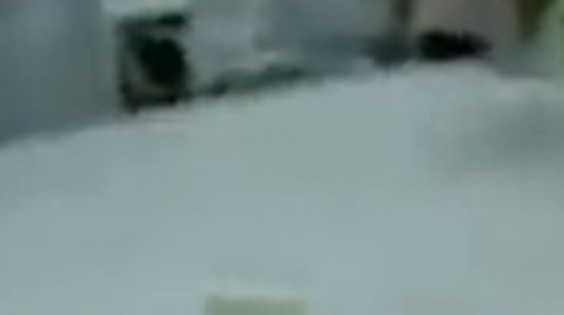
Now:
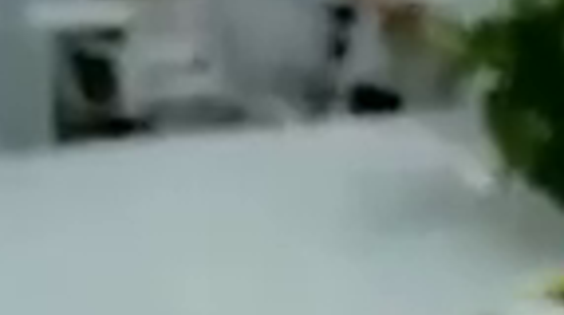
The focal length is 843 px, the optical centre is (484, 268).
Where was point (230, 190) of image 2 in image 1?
[323, 134]
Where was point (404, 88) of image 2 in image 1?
[478, 31]
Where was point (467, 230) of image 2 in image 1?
[563, 146]
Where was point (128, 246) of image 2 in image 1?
[229, 189]
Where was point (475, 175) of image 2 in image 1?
[563, 96]
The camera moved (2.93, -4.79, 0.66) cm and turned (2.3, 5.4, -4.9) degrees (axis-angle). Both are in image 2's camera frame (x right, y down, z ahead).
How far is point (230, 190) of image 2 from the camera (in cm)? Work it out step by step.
Same point in image 1: (323, 134)
Lens distortion: too large to triangulate
Estimated depth ≈ 96.7 cm
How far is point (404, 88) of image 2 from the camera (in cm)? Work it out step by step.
Same point in image 1: (478, 31)
Lens distortion: too large to triangulate
Estimated depth ≈ 161.1 cm
